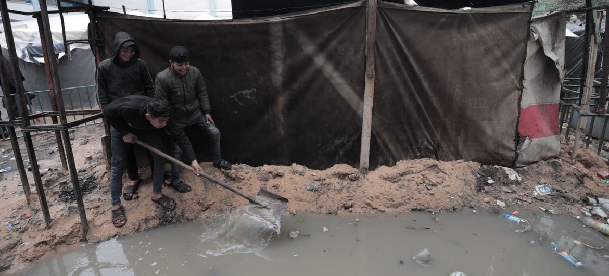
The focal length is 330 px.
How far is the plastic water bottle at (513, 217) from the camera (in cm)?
370.3
